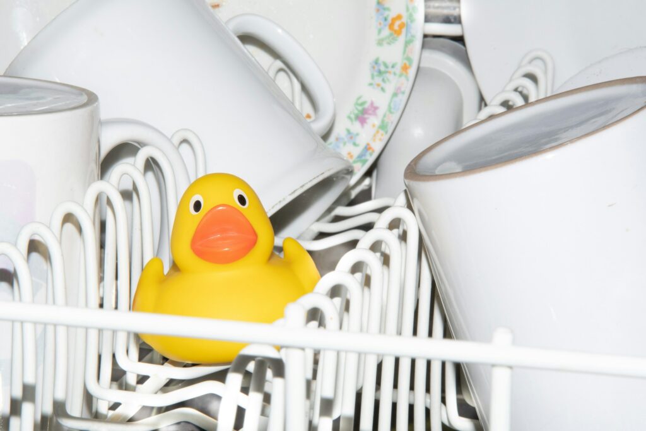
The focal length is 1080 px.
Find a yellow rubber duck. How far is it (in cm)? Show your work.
Position in the image: (221, 268)
Opposite edges: (171, 358), (259, 199)
Size in the image = √((259 − 171)² + (358 − 199)²) = 182 px
Actual size ≈ 7.0 cm
Depth = focal length × actual size ÷ size in the image = 1080 × 7.0 ÷ 182 = 41.5 cm
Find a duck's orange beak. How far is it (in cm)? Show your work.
Position in the image: (223, 236)
Opposite edges: (190, 247), (252, 226)
Size in the image = √((252 − 190)² + (247 − 226)²) = 65 px
Actual size ≈ 2.5 cm
Depth = focal length × actual size ÷ size in the image = 1080 × 2.5 ÷ 65 = 41.5 cm
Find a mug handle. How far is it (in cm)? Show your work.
Position in the image: (292, 61)
Opposite edges: (248, 14), (333, 120)
Size in the image = √((333 − 248)² + (120 − 14)²) = 136 px
Actual size ≈ 6.5 cm
Depth = focal length × actual size ÷ size in the image = 1080 × 6.5 ÷ 136 = 51.6 cm
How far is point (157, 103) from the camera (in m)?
0.452
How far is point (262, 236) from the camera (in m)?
0.425
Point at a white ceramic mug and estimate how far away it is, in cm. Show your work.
Position in the image: (429, 110)
Opposite edges: (381, 197), (463, 47)
Size in the image = √((463 − 381)² + (197 − 47)²) = 171 px
Actual size ≈ 8.9 cm
Depth = focal length × actual size ÷ size in the image = 1080 × 8.9 ÷ 171 = 56.2 cm
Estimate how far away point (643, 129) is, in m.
0.361
